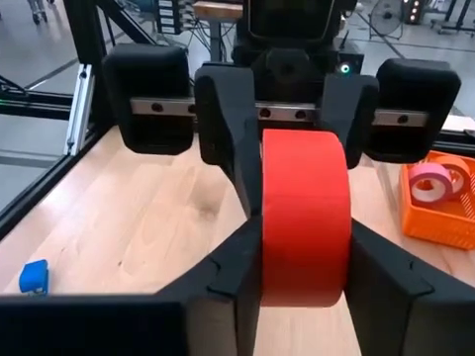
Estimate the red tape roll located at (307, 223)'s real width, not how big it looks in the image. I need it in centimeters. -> Just about 2.4 cm.
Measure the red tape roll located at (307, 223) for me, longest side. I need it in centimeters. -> About 5.4 cm.
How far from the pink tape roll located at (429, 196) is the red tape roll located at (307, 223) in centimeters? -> 41.9 cm
